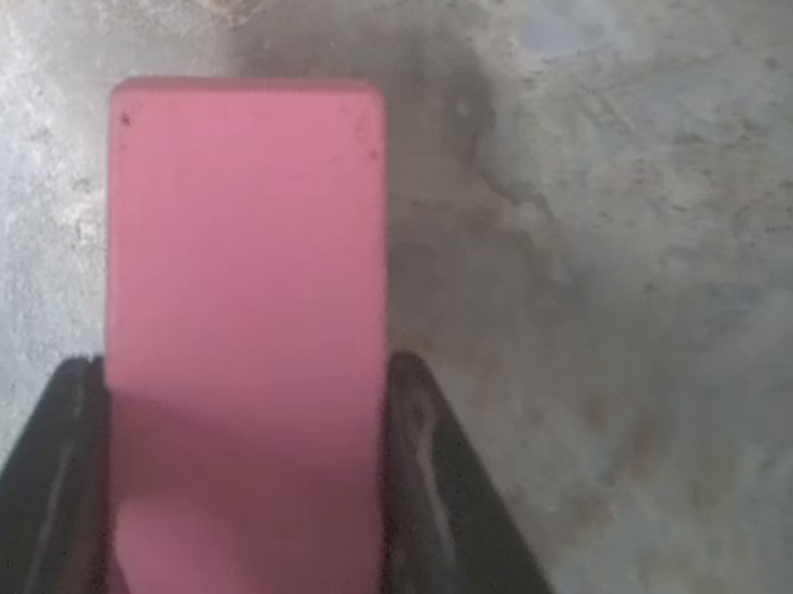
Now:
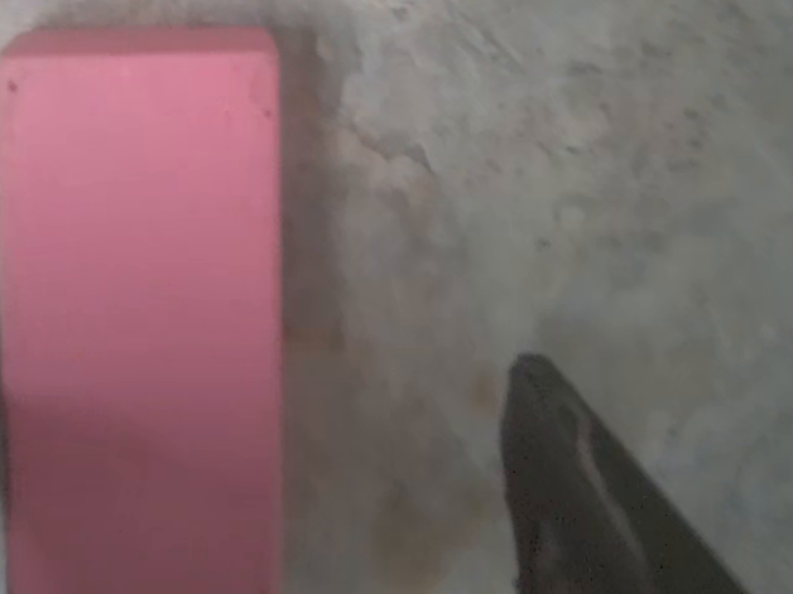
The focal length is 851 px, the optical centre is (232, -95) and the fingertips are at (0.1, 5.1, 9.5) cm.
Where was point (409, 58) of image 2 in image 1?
[536, 120]
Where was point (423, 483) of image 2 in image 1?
[539, 488]
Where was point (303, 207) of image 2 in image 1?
[441, 240]
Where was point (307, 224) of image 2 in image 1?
[444, 255]
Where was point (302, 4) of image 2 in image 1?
[445, 70]
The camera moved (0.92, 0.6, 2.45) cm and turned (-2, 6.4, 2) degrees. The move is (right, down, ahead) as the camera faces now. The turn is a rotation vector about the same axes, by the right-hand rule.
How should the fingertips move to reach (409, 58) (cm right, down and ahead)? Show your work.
In image 1: (536, 120)
Lens distortion: small
With the camera's turn undone = (536, 120) rotated by (2, -6.4, -2) degrees = (437, 74)
Shift in x = 437 − 409 = 28 px
Pixels from centre = 437 − 232 = 205 px
Depth = (focal length × move right − pixels from centre × move ahead) / shift = (851 × 0.92 − 205 × 2.45) / 28 = (782.92 − 502.25) / 28 = 280.67 / 28 = 10.0 cm
Right of the camera = (x − centre x) × depth / focal length = (409 − 232) × 10.0 / 851 = 2.1 cm
Down from the camera = (y − centre y) × depth / focal length = (58 − (-95)) × 10.0 / 851 = 1.8 cm
From the fingertips = (right, down, depth) − fingertips = (2.1, 1.8, 10.0) − (0.1, 5.1, 9.5) = (2.0, -3.3, 0.5) cm
Between the fingers? no
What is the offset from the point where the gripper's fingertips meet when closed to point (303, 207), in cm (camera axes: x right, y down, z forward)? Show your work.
In image 1: (441, 240)
Lens distortion: small
With the camera's turn undone = (441, 240) rotated by (2, -6.4, -2) degrees = (351, 194)
Shift in x = 351 − 303 = 48 px
Pixels from centre = 351 − 232 = 119 px
Depth = (focal length × move right − pixels from centre × move ahead) / shift = (851 × 0.92 − 119 × 2.45) / 48 = (782.92 − 291.55) / 48 = 491.37 / 48 = 10.2 cm
Right of the camera ≈ 0.9 cm
Down from the camera ≈ 3.4 cm
From the fingertips = (right, down, depth) − fingertips = (0.9, 3.4, 10.2) − (0.1, 5.1, 9.5) = (0.8, -1.7, 0.7) cm
Between the fingers? maybe
